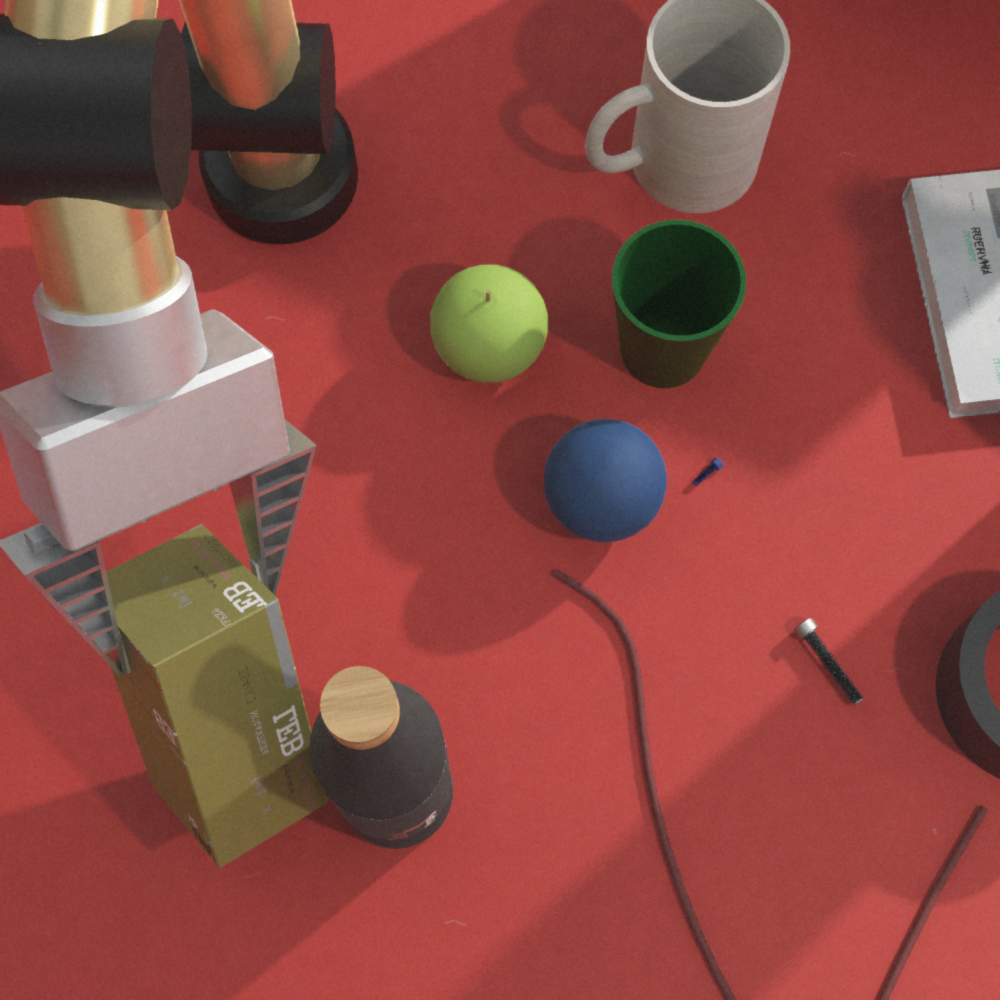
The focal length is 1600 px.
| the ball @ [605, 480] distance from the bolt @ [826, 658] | 15.5 centimeters |
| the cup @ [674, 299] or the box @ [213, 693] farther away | the cup |
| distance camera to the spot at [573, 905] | 82.5 centimeters |
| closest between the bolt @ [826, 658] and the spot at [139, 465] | the spot at [139, 465] |
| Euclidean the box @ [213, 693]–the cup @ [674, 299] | 36.3 centimeters |
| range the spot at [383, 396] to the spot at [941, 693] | 34.8 centimeters |
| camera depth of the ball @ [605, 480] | 83.0 centimeters |
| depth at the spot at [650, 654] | 86.7 centimeters |
